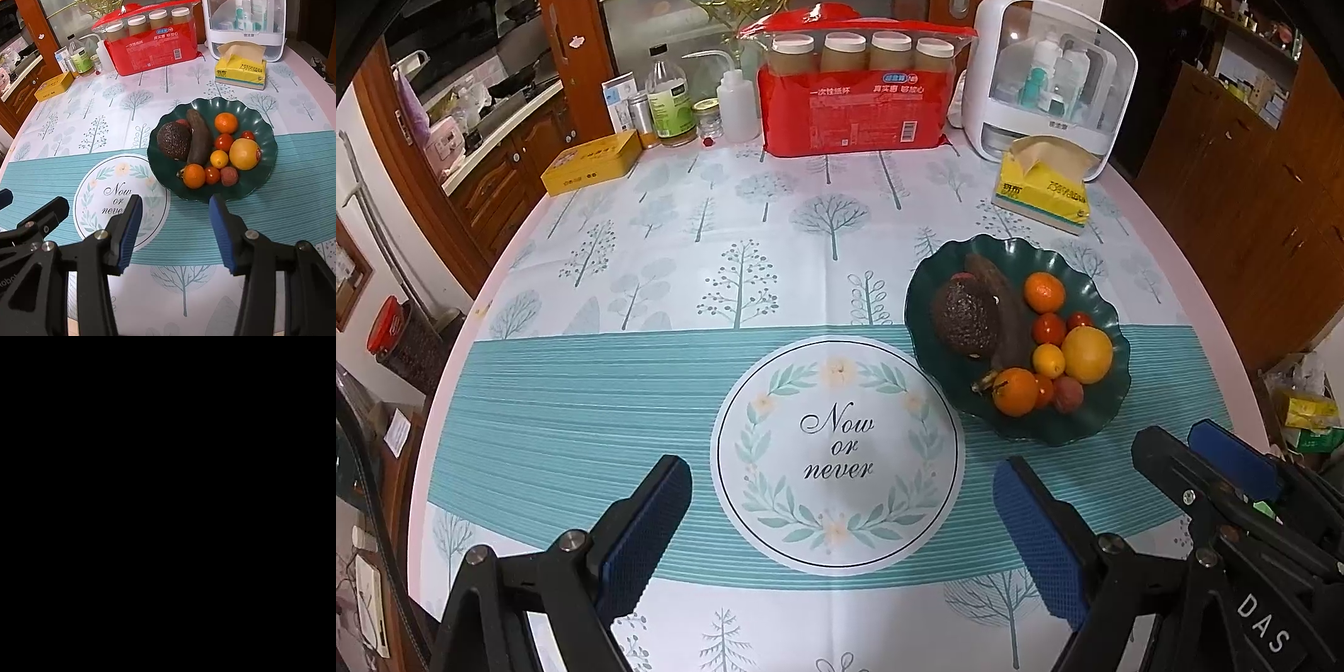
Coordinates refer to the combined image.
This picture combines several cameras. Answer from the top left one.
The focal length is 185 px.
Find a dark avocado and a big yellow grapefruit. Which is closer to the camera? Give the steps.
Dark avocado: at (174, 141), depth ≈ 31.3 cm
Big yellow grapefruit: at (244, 154), depth ≈ 27.9 cm
Comparison: 27.9 < 31.3
Answer: big yellow grapefruit
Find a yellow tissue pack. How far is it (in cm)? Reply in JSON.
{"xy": [240, 71], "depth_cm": 41.6}
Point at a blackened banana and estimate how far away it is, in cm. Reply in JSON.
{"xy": [199, 138], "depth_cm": 32.3}
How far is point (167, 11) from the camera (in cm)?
43.2
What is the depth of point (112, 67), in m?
0.635
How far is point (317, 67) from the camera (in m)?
1.528
